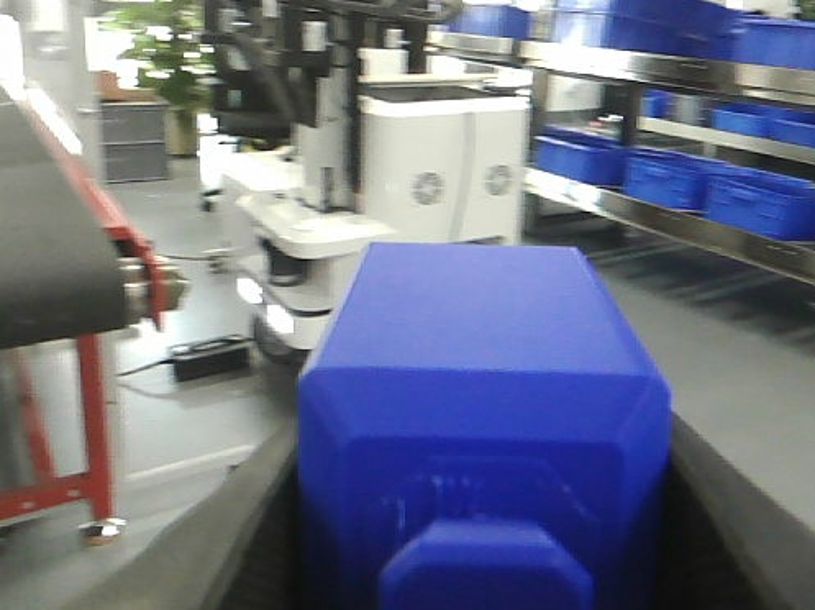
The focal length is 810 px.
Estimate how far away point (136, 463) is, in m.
1.941
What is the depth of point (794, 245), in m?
2.699
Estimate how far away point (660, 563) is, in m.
0.101
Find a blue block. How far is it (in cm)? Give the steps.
Position in the image: (484, 400)
Edge pixels: (299, 468), (664, 468)
Size in the image = 664 - 299 = 365 px
True size: about 4.4 cm
Depth = focal length * true size / size in the image = 810 * 4.4 / 365 = 9.8 cm
